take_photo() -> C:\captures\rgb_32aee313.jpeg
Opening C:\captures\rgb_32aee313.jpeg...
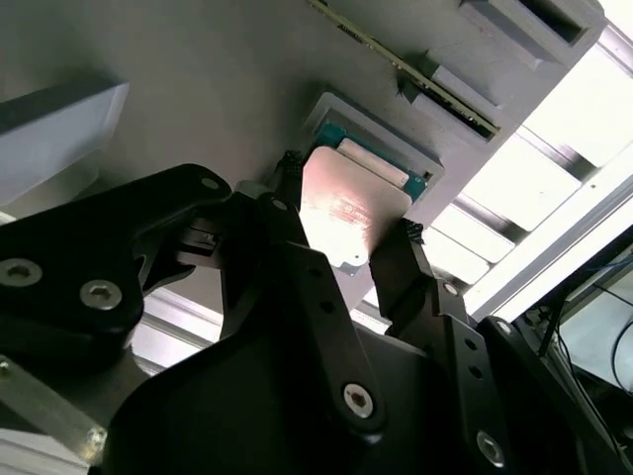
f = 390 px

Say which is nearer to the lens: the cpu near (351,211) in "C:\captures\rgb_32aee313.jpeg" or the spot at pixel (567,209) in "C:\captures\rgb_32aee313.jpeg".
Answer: cpu near (351,211) in "C:\captures\rgb_32aee313.jpeg"
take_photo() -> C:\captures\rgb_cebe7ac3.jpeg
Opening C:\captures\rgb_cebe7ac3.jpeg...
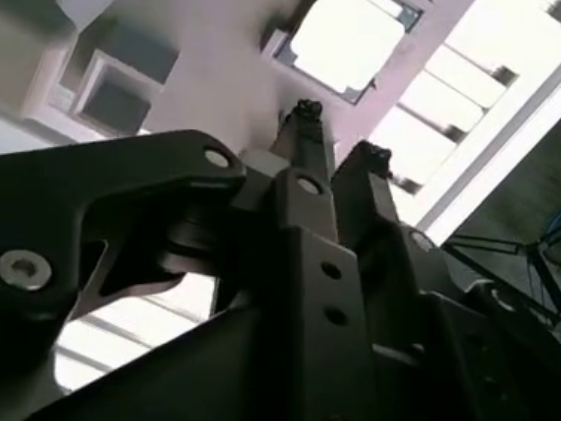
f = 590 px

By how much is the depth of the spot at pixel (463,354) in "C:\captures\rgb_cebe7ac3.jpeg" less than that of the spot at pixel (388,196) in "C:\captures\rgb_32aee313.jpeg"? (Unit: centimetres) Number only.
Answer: 5.7
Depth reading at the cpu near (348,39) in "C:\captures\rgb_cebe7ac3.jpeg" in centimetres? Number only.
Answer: 27.3
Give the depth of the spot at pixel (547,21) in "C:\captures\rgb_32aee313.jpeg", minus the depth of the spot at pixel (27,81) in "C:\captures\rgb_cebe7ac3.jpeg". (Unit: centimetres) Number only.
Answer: -3.4
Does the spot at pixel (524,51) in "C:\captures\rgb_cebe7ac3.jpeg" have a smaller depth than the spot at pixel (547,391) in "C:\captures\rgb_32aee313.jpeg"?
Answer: No
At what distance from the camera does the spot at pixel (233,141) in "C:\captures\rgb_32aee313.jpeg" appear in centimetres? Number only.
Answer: 16.6
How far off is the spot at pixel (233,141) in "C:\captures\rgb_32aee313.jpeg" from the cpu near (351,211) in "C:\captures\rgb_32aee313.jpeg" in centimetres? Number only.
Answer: 6.0
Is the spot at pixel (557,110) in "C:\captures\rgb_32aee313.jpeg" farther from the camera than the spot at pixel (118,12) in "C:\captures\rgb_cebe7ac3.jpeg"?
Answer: No
